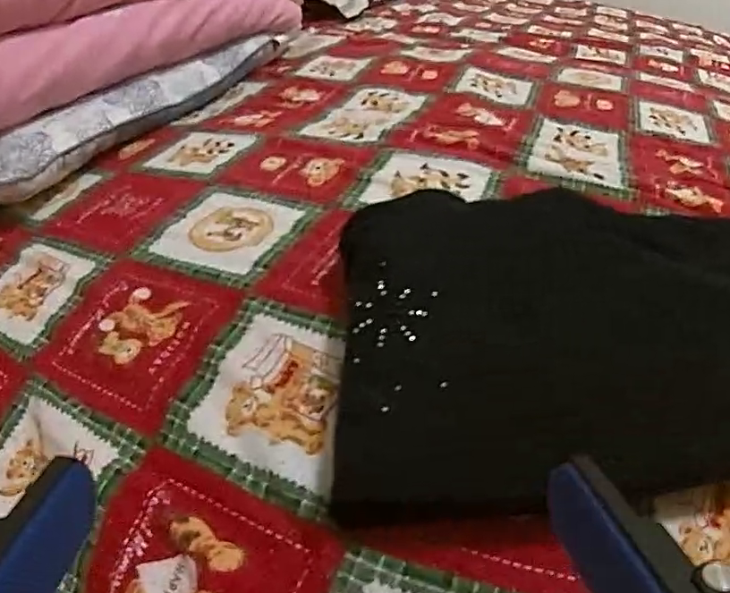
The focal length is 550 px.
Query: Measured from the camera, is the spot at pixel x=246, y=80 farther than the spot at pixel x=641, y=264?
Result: yep
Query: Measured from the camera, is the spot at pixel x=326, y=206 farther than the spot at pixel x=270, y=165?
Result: nope
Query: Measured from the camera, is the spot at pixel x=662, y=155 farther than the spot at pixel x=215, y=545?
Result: yep
